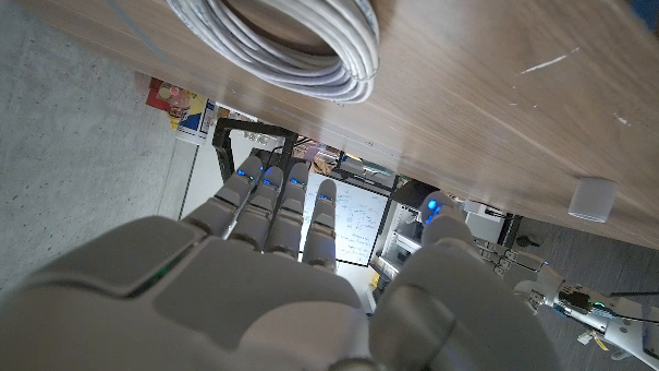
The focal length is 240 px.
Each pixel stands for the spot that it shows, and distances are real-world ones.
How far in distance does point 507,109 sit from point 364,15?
15.5 centimetres

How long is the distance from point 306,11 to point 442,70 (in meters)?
0.116

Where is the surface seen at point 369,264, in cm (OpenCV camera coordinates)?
(47.7, 87.3, 284.3)

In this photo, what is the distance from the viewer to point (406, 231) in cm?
276.8

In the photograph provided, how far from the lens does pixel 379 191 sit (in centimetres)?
266.0

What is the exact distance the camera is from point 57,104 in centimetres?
53.8

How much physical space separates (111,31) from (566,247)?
2694mm

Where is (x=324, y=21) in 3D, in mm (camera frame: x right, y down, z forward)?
(-3, -75, 123)

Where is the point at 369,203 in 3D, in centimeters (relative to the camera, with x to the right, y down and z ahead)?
(44.0, 18.6, 264.5)

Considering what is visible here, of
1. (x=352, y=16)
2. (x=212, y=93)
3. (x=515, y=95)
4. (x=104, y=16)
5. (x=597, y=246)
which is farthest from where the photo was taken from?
(x=597, y=246)

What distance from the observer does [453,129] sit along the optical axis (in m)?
0.296

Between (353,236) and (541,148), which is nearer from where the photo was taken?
(541,148)

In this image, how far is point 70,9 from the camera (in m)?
0.334

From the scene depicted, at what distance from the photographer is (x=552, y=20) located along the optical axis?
0.383 ft

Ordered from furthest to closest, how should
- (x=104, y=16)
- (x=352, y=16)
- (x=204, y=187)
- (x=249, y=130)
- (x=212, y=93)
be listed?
1. (x=204, y=187)
2. (x=249, y=130)
3. (x=212, y=93)
4. (x=104, y=16)
5. (x=352, y=16)

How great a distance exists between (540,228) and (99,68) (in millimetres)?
2825

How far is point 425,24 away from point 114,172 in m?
1.116

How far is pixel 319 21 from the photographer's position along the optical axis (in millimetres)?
123

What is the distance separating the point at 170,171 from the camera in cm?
162.6

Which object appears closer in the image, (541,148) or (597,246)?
(541,148)

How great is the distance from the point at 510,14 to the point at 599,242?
2.476 meters

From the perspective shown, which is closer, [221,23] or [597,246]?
[221,23]

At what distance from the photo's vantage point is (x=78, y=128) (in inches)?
24.81
